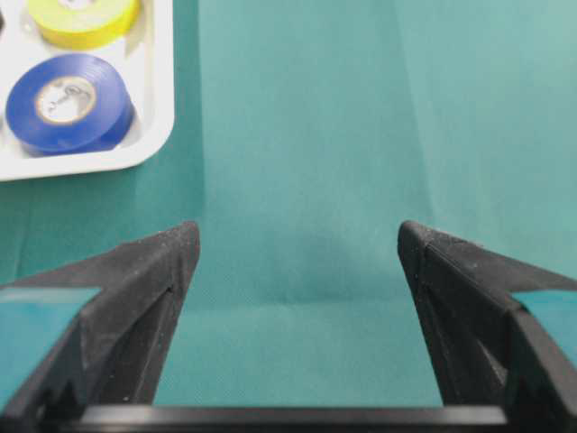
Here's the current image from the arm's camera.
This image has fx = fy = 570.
1. Tell me which of the blue roll at [66, 101] and the spot at pixel [279, 374] sits nearer to the lens.
The spot at pixel [279, 374] is nearer.
2. Tell me which of the spot at pixel [17, 167] and the spot at pixel [447, 137] sits nearer to the lens.
The spot at pixel [17, 167] is nearer.
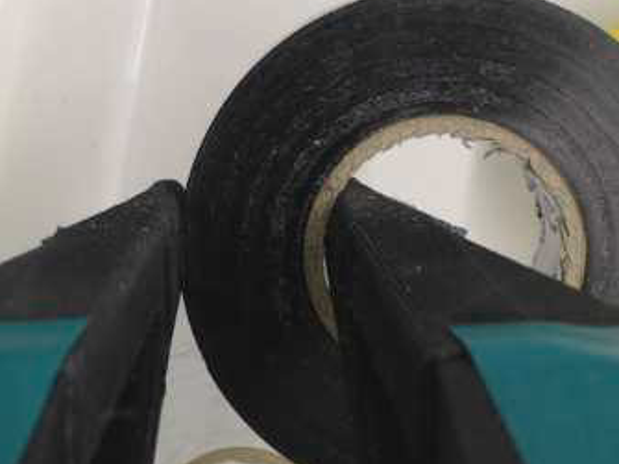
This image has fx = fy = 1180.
3. Tell me which of the spot at pixel [47, 121] and the spot at pixel [93, 274] sits nearer to the lens.
The spot at pixel [93, 274] is nearer.
4. Tell me which of the spot at pixel [267, 341] and the spot at pixel [523, 394] sits nearer to the lens.
The spot at pixel [523, 394] is nearer.
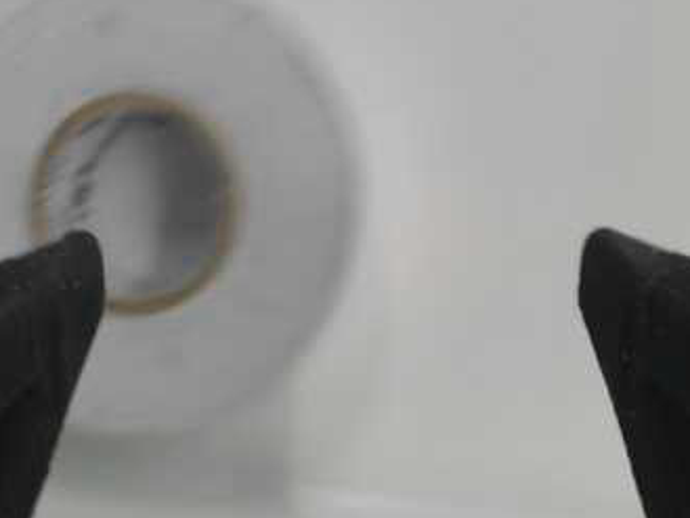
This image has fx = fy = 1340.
5. Tell me which of the spot at pixel [313, 380] and the spot at pixel [15, 433] sits nearer to the lens.
The spot at pixel [15, 433] is nearer.
